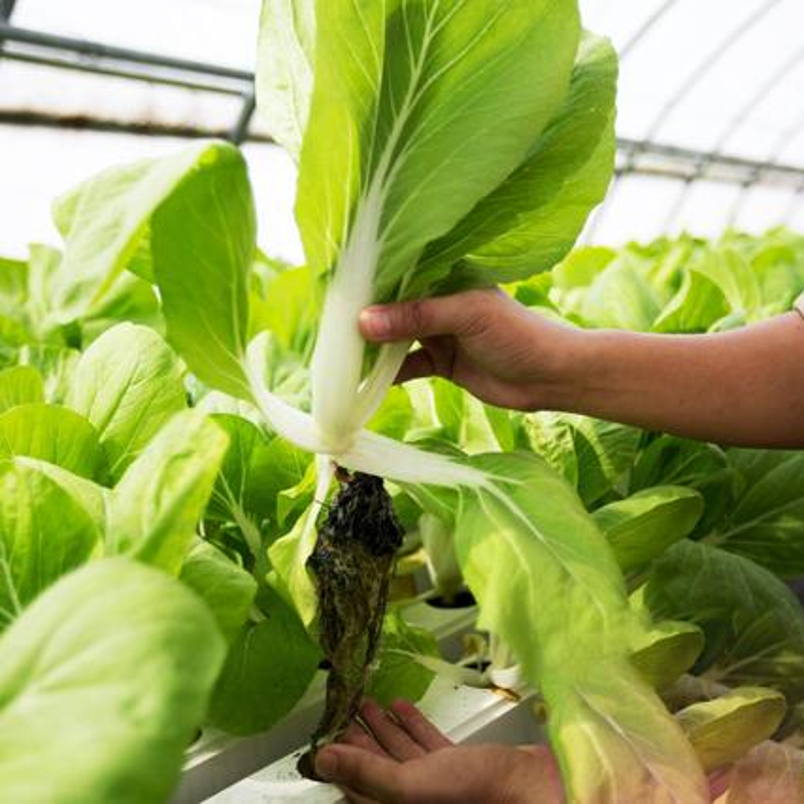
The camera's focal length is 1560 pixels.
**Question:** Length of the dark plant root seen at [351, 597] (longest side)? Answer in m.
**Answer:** 0.180 m

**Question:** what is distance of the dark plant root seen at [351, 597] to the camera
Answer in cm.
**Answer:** 91.6 cm

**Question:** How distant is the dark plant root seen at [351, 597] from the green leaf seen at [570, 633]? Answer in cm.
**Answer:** 15.1 cm

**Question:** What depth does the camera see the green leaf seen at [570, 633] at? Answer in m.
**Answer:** 0.829 m

